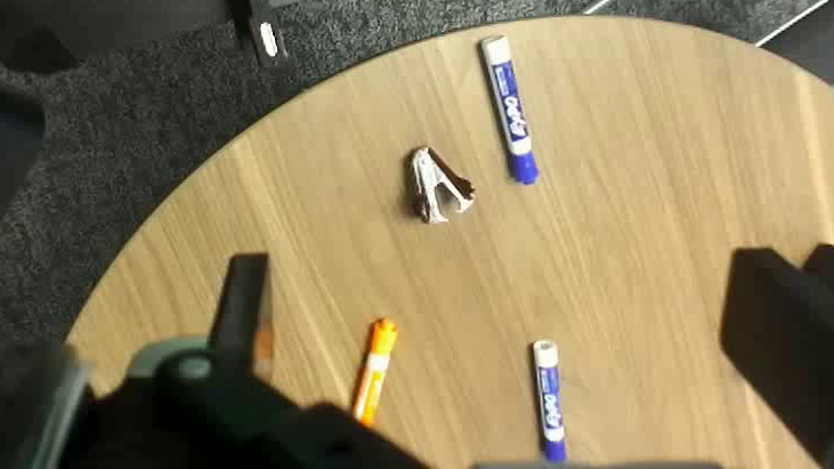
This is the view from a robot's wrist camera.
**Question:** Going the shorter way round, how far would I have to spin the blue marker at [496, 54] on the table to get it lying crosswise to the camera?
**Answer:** 77 degrees

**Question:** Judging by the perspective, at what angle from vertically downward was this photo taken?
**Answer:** 24 degrees

